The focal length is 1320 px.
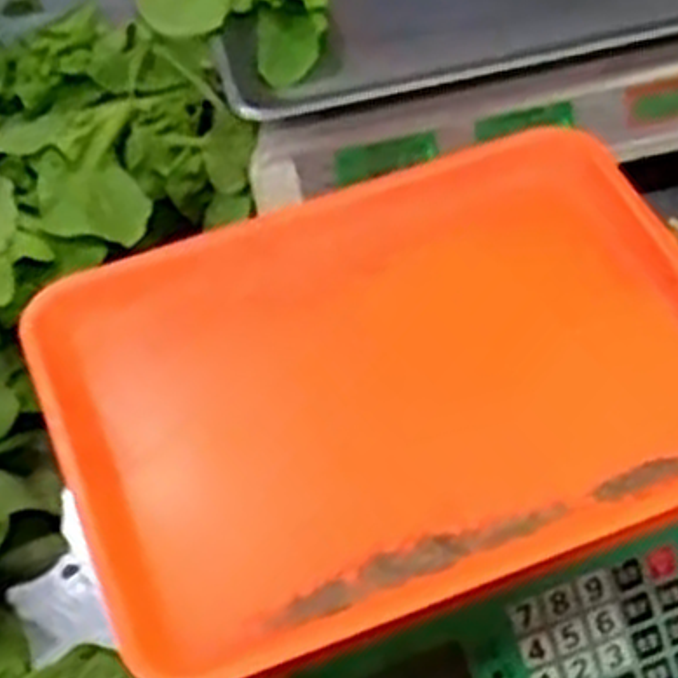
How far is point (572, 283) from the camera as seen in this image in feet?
2.11

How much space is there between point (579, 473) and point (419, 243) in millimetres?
141

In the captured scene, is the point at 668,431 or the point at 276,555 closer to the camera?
the point at 668,431

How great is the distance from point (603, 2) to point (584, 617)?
1.357 feet

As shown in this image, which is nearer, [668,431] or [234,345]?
[668,431]

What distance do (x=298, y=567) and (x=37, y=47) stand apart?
45.8 centimetres

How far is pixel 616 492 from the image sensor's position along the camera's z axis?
55.1 centimetres

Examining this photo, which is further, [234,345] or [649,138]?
[649,138]

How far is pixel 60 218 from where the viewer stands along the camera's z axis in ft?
2.64

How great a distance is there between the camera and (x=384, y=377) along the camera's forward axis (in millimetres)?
671

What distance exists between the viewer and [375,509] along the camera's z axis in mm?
668

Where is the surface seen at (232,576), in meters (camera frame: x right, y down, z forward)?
(-0.053, 0.119, 0.664)

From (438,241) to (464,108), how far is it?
5.79 inches

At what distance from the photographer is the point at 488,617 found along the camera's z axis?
559mm

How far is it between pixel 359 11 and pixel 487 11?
0.08 m

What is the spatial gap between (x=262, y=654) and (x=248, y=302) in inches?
8.67

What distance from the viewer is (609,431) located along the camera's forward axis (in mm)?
628

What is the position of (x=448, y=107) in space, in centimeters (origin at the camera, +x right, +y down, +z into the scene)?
(6.5, -13.6, 78.1)

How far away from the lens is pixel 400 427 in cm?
67.0

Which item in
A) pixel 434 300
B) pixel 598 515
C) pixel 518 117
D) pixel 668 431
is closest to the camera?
pixel 598 515

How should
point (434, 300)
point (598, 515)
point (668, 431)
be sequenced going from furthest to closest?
point (434, 300)
point (668, 431)
point (598, 515)

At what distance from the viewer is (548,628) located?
56.3 cm

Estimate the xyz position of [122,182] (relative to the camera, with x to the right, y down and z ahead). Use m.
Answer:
(-0.133, -0.096, 0.834)
